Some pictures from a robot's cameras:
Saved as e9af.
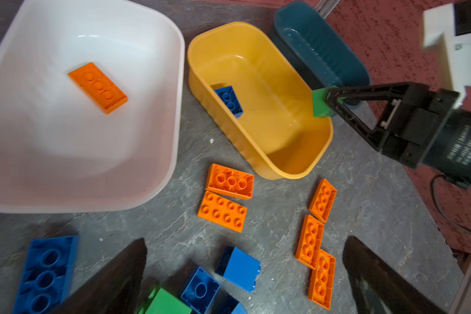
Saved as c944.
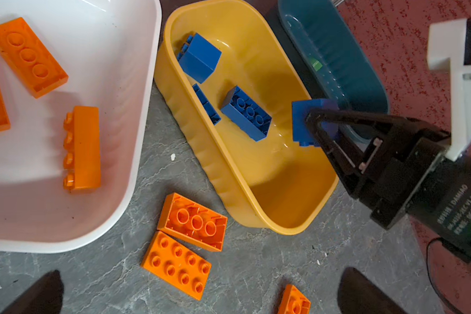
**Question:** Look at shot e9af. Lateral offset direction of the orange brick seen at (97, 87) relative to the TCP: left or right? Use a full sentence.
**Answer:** The lateral correction needed for the orange brick seen at (97, 87) is to the left.

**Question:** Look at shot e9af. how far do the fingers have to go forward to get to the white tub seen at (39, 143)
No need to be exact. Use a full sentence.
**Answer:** The approach-axis offset between the TCP and the white tub seen at (39, 143) is 14 cm.

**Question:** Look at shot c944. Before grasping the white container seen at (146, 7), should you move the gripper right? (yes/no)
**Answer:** no

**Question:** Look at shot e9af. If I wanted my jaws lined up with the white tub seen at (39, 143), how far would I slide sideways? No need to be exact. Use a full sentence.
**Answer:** The side offset from the fingertips to the white tub seen at (39, 143) works out to 22 cm left.

